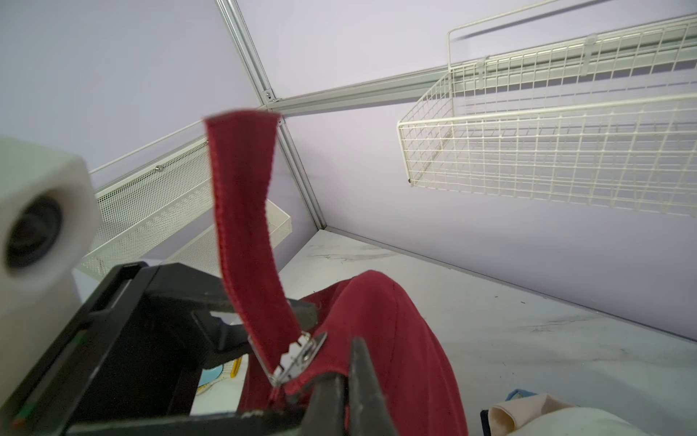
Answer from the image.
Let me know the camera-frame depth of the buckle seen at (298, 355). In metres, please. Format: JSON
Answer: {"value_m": 0.082}
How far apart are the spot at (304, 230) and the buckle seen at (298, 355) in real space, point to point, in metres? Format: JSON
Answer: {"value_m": 0.769}
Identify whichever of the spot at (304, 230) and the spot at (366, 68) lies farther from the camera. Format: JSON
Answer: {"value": "spot at (304, 230)"}
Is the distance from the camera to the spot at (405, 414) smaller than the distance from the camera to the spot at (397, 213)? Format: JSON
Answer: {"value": true}
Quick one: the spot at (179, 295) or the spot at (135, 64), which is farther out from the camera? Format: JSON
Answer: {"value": "spot at (135, 64)"}
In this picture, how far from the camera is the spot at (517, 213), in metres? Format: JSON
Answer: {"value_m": 0.422}
